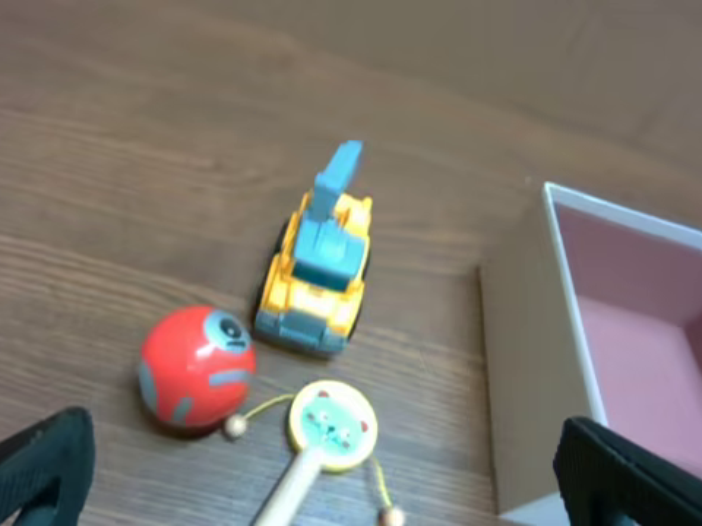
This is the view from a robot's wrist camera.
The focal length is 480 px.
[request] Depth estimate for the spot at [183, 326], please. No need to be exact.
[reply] 223 mm
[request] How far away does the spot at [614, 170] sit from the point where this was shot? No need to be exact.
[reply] 570 mm
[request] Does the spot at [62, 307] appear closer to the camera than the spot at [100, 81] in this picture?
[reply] Yes
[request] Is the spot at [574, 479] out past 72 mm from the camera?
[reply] Yes
